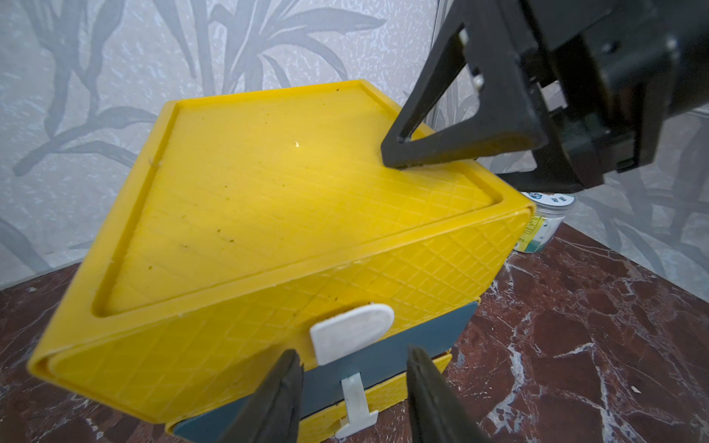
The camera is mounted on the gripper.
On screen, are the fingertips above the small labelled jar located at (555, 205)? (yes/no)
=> no
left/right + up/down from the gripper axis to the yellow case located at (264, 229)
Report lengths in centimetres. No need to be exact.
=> 4 centimetres to the left, 4 centimetres up
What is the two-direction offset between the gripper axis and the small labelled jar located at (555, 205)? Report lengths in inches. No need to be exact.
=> 11 inches to the right, 2 inches down
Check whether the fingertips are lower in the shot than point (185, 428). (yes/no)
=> no
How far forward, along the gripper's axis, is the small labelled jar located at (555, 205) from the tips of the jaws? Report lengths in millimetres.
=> ~247 millimetres
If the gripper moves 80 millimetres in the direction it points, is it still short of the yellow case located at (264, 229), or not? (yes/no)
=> no
